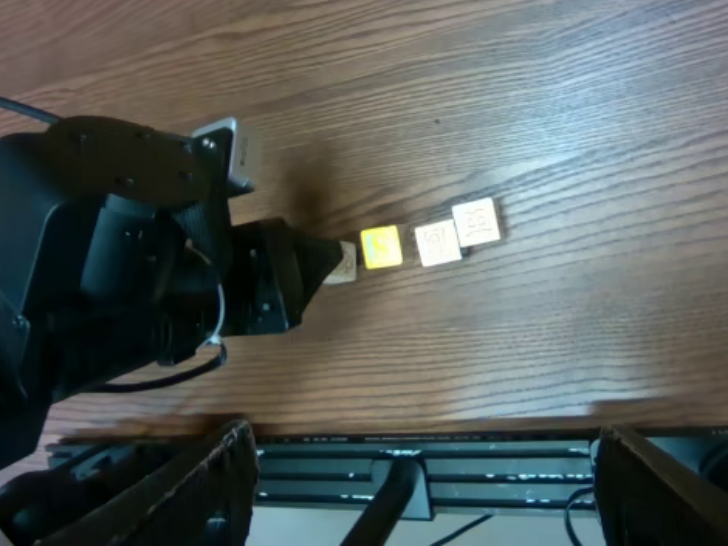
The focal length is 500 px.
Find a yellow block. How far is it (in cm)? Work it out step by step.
Location: (381, 237)
Opposite edges: (379, 228), (384, 267)
Span in pixels = sqrt((384 - 379)**2 + (267 - 228)**2) = 39 px
True span ~ 2.9 cm
Distance = focal length * true span / span in pixels = 500 * 2.9 / 39 = 37.2 cm
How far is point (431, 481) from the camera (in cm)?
40.3
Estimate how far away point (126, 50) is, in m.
0.47
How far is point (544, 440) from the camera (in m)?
0.37
